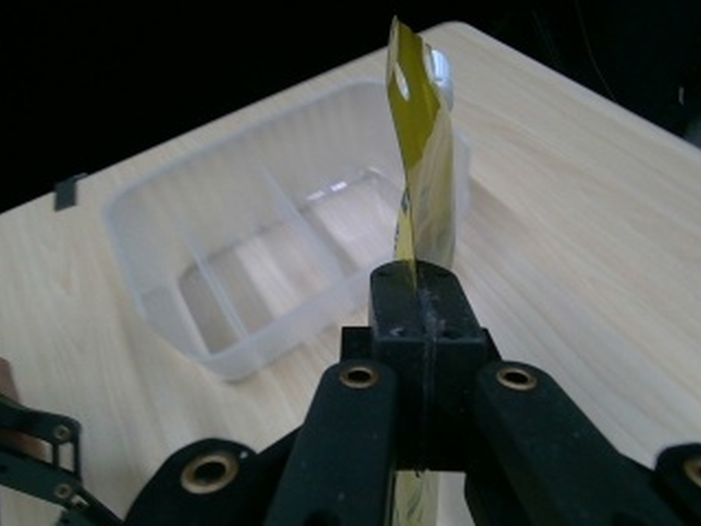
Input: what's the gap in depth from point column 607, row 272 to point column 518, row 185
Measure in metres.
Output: 0.069
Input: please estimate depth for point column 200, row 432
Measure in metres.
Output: 0.317
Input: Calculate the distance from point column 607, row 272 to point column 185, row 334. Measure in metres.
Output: 0.315
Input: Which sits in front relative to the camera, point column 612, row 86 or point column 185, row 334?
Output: point column 185, row 334
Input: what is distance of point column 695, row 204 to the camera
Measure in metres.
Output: 0.376
